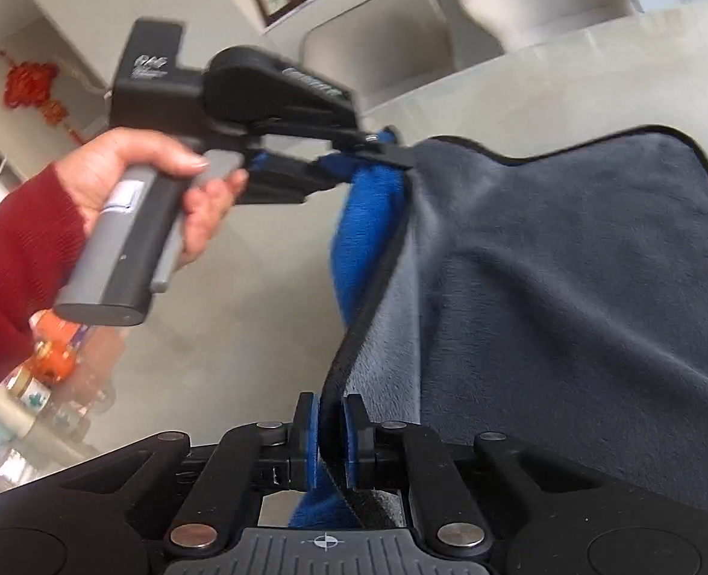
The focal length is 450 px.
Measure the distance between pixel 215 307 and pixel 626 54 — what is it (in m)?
0.588

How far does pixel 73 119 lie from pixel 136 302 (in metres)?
3.564

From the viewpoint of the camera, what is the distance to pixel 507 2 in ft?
2.930

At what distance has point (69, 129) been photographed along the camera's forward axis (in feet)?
9.246

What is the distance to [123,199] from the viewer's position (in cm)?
21.7

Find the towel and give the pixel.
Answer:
(598,276)

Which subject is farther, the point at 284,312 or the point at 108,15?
the point at 108,15

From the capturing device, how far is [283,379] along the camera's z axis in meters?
0.362

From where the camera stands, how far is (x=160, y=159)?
0.223 metres

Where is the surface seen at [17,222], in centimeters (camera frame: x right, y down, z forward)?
(-18.2, -3.7, 19.5)

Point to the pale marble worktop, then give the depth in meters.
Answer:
[628, 59], 0.403 meters

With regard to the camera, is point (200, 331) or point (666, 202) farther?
point (200, 331)

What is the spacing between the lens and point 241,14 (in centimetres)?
130.1

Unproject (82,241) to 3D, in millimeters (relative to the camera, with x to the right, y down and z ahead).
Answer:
(-143, -25, 208)

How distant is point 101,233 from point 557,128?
0.395 m

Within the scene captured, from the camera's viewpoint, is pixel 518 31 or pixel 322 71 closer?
pixel 518 31

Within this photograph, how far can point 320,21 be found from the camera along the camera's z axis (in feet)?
4.157

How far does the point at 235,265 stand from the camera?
23.11 inches

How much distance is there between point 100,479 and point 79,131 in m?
3.694
